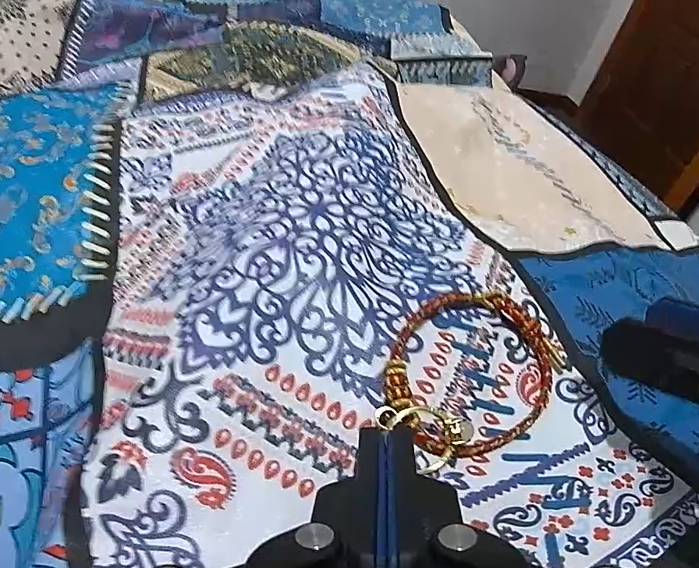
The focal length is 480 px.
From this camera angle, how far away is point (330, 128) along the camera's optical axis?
8.53 inches

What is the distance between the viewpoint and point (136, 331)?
0.488ft

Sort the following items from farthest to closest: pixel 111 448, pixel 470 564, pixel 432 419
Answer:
pixel 432 419, pixel 111 448, pixel 470 564

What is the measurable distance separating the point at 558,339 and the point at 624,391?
33 mm

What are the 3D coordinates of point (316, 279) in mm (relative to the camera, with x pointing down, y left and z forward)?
(-1, 11, 152)

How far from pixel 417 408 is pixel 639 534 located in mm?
76

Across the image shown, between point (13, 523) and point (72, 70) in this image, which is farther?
point (72, 70)

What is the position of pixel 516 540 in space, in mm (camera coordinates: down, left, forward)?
(66, -43, 107)

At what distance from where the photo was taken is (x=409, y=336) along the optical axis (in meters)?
0.15

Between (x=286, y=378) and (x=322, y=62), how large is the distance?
373mm

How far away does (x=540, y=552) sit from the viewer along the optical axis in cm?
10.3

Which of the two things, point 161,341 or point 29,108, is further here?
point 29,108

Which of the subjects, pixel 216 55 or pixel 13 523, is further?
pixel 216 55

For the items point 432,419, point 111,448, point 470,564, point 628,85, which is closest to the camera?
point 470,564

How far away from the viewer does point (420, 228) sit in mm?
199

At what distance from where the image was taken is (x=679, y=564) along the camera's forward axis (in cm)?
9.0

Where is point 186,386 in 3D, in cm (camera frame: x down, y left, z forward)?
(2.7, 4.5, 12.3)

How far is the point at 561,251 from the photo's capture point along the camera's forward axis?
21.3cm

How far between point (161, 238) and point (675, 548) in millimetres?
221

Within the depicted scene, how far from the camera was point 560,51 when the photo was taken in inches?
70.68

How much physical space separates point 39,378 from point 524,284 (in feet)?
0.64

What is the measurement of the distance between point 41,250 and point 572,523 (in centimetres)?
23.7

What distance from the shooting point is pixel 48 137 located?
0.24 metres
